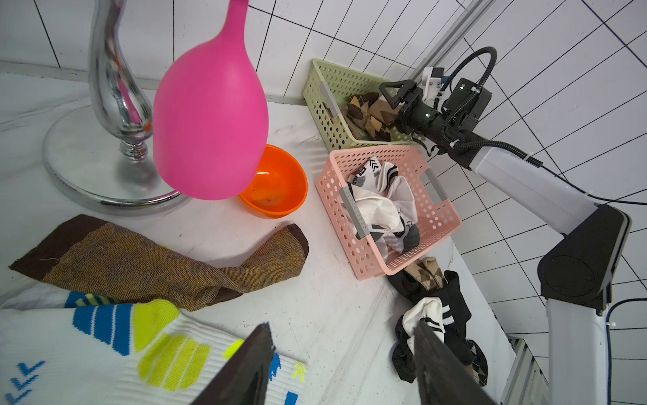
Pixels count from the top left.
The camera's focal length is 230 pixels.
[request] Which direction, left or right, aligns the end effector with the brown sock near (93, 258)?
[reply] Left, I think.
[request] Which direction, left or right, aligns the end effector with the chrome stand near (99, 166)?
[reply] Left, I think.
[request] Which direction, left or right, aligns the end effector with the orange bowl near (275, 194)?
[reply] Left, I think.
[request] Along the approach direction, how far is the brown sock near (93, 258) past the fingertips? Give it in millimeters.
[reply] Around 99 millimeters to go.
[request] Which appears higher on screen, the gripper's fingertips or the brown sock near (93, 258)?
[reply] The brown sock near (93, 258) is higher in the frame.
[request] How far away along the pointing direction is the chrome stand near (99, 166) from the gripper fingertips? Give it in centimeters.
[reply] About 17.9 centimeters along the axis.
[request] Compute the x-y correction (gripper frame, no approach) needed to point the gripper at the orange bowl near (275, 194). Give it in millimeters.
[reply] You'd move 96 millimeters to the left and 66 millimeters down.
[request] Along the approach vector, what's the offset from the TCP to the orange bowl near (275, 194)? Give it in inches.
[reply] Approx. 10.6 inches.
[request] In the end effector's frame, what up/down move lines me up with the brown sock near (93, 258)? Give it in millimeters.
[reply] The gripper's vertical error to the brown sock near (93, 258), expressed in its own frame, is 45 millimeters down.
